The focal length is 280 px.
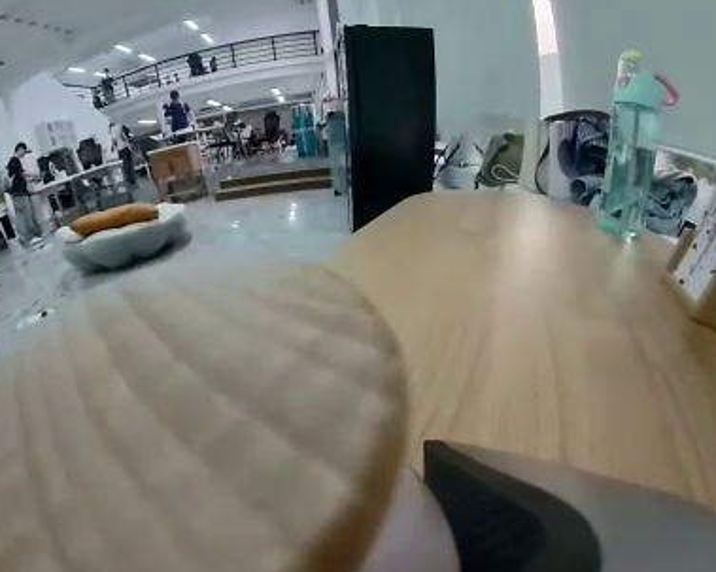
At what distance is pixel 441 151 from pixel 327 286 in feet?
5.834

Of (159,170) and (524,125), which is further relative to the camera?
(159,170)

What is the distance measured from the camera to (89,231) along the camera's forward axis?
1.202 m

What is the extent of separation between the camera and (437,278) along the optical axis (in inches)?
9.12

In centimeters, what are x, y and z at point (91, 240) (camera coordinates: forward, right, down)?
(119.0, -152.4, -30.0)

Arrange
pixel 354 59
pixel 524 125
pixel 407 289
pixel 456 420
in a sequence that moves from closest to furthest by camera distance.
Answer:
pixel 456 420, pixel 407 289, pixel 354 59, pixel 524 125

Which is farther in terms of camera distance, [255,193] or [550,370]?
[255,193]

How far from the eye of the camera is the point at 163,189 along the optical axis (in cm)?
324.6

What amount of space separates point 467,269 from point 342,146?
106.22 inches

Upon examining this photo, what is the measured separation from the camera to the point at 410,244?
1.013 ft

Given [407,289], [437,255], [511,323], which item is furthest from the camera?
[437,255]

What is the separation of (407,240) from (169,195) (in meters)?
4.246

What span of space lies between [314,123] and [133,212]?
4.210 meters

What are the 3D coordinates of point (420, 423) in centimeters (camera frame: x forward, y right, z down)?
(12.9, 3.2, 6.5)

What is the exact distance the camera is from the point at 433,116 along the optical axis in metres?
1.240

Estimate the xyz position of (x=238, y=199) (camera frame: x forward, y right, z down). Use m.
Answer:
(3.091, -1.377, -1.061)

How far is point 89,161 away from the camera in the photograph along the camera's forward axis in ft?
11.771

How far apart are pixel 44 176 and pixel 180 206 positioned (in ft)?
12.134

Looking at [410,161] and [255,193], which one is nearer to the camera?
[410,161]

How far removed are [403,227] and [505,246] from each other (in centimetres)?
12.4

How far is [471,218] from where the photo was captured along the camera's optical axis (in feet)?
1.332

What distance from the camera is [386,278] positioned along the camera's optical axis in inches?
8.97

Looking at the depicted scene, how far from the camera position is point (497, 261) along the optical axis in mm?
273
